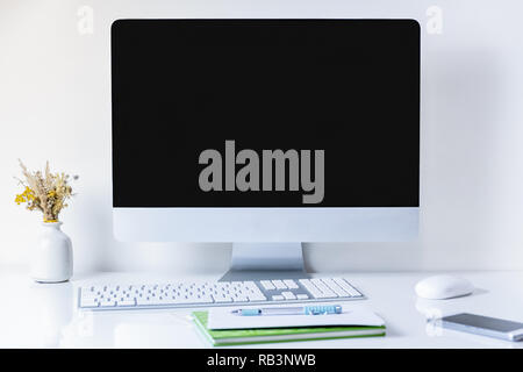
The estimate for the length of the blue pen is 0.15 m.
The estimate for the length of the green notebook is 0.23 m.
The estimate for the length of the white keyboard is 0.41 m.
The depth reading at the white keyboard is 1.40 m.
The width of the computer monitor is 0.50 m.
